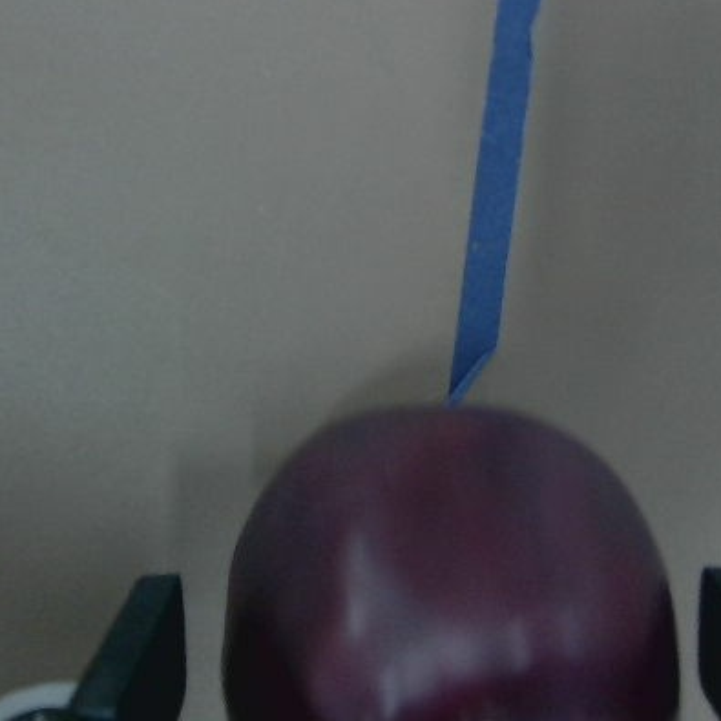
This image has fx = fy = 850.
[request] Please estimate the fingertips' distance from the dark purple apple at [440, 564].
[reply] 1.2 cm
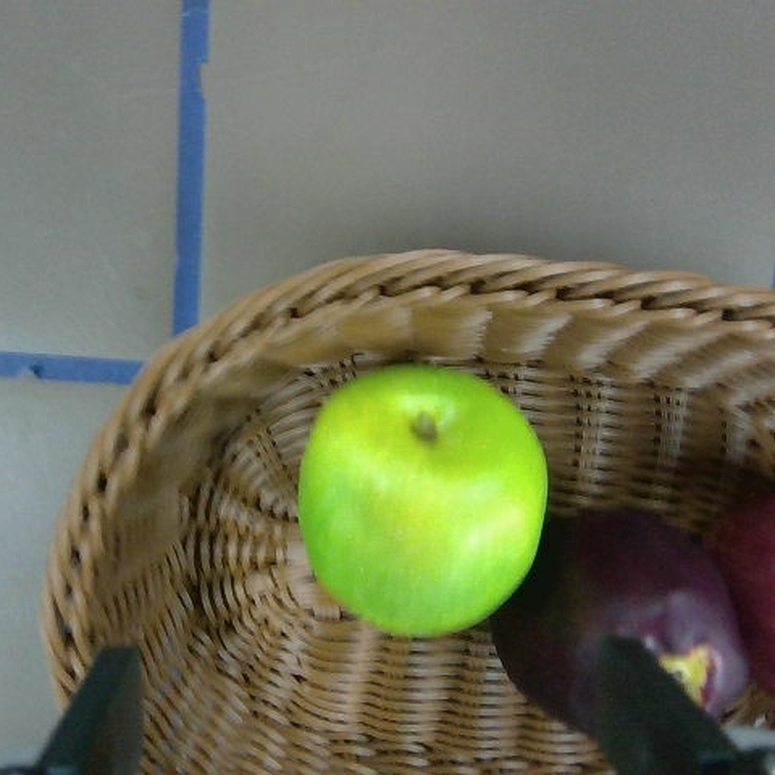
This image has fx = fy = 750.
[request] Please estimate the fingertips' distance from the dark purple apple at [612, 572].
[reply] 11.9 cm
